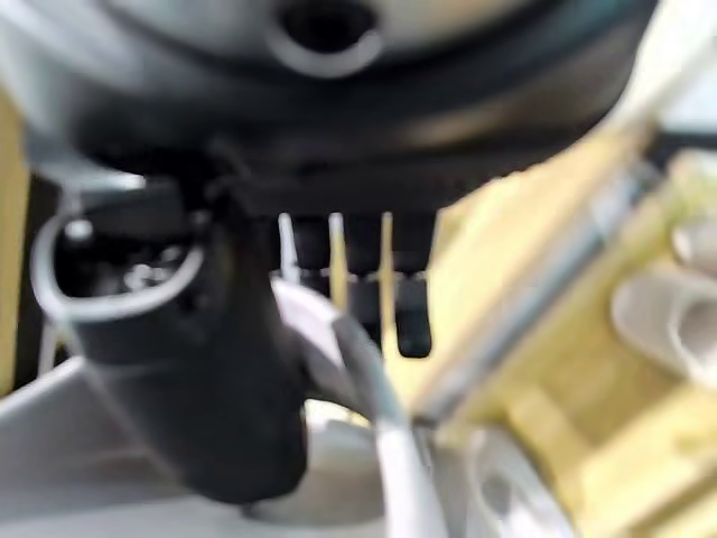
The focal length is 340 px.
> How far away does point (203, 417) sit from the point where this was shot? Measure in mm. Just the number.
70
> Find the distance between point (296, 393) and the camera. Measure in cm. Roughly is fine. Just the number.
9
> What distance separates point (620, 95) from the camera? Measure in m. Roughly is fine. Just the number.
0.05
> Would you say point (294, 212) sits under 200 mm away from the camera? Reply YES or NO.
YES
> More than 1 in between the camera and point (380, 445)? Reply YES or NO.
YES
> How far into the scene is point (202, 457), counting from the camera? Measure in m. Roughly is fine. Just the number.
0.08
